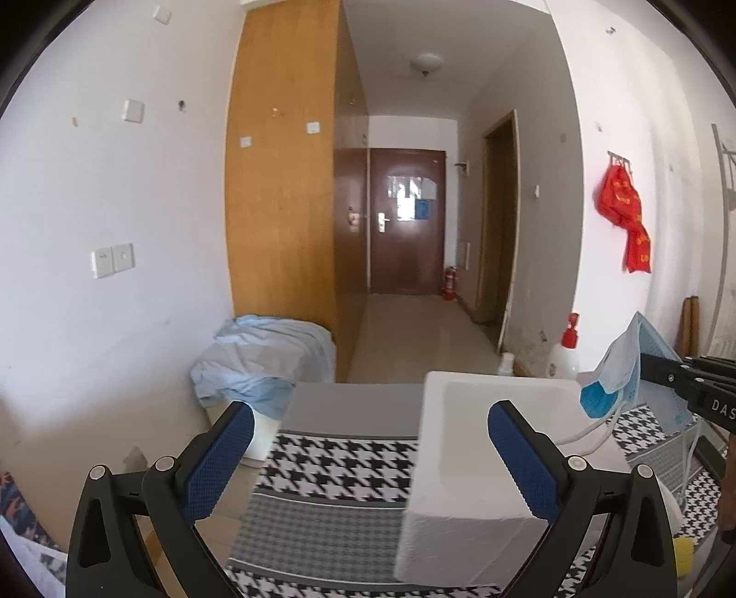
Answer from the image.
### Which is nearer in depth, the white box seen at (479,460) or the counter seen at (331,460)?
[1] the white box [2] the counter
[1]

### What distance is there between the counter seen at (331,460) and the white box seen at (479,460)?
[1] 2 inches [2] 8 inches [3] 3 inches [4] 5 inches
[2]

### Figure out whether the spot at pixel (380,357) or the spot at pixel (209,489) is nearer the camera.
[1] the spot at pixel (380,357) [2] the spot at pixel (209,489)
[2]

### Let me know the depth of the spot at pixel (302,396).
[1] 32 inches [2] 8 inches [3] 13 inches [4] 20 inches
[4]

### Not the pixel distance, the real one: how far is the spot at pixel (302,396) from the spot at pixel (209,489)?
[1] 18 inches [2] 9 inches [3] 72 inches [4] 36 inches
[1]

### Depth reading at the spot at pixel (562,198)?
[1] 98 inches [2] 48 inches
[2]

